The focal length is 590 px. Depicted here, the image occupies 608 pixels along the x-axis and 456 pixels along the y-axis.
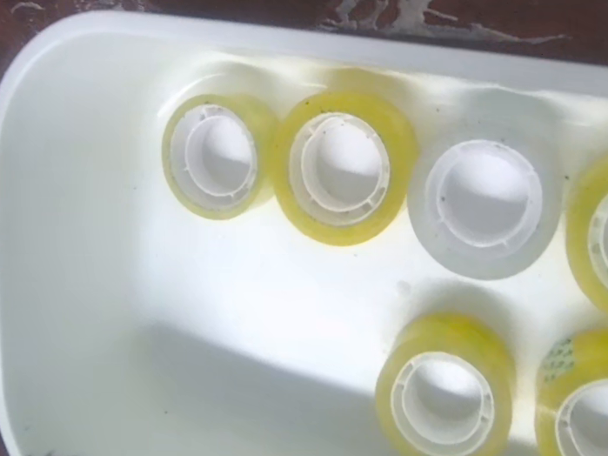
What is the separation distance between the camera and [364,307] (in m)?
0.221

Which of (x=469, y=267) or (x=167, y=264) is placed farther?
(x=167, y=264)

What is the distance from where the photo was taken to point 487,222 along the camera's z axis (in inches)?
7.63

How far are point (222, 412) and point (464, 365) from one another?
105 millimetres

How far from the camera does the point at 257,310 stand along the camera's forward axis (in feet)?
0.787

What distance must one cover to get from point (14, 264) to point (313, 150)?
0.103m

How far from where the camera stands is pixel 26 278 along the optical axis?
20.4cm

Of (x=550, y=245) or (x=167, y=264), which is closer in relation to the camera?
(x=550, y=245)

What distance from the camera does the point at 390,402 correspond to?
20.8 centimetres

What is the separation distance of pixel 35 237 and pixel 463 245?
0.453 ft

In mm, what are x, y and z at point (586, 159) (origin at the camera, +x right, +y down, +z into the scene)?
(89, -20, 176)

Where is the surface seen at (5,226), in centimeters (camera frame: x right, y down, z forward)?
(-9.3, -0.2, 19.6)

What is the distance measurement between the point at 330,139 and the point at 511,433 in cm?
11.7

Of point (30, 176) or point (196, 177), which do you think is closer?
point (30, 176)

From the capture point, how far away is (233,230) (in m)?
0.235

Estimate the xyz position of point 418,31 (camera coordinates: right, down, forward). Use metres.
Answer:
(0.039, -0.062, 0.190)

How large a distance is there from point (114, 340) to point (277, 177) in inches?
3.78

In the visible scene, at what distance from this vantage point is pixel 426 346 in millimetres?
197

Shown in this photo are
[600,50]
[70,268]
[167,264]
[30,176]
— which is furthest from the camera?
[167,264]

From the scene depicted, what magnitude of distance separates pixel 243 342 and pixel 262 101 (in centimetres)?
9.2

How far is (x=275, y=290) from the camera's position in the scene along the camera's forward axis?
0.769 ft

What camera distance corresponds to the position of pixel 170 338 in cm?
25.7

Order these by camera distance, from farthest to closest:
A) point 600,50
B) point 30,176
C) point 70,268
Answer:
point 70,268 > point 30,176 > point 600,50
